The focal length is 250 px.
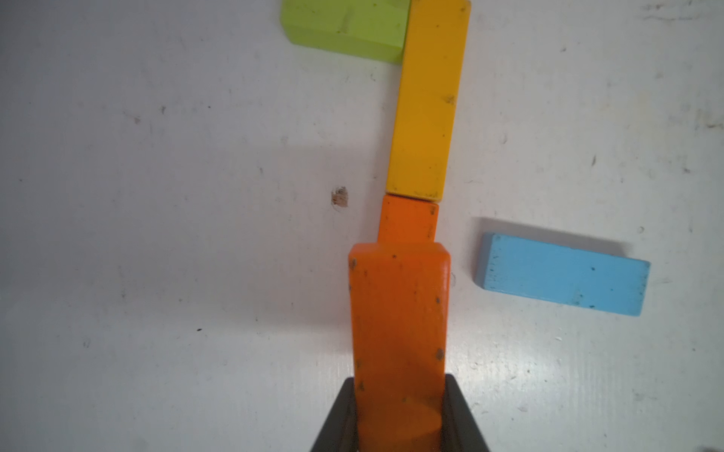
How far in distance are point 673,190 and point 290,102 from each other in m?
0.216

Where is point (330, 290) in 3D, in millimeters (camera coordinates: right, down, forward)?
(-29, 26, 142)

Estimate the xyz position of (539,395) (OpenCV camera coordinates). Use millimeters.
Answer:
(90, 84, 147)

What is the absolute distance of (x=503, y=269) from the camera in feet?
0.425

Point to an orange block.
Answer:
(399, 313)

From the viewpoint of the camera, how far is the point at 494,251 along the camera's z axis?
129 millimetres

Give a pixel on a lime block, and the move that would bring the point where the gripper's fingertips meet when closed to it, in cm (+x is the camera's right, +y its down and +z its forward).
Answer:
(345, 29), offset (-1.9, -14.6, 2.6)

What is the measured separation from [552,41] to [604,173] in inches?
2.85

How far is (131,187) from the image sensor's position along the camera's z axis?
5.47 inches

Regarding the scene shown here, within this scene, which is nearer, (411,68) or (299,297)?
(411,68)

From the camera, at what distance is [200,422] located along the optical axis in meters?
0.146

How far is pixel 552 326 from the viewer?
14.5cm

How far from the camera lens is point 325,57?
0.136m

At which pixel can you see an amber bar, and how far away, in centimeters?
(427, 97), 12.2 centimeters

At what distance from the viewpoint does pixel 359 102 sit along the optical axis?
13.7 centimetres

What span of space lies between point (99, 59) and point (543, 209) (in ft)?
0.824

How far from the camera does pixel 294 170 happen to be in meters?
0.139

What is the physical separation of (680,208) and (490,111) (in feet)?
0.389

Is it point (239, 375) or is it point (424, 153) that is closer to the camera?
point (424, 153)

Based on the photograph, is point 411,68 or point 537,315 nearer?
point 411,68
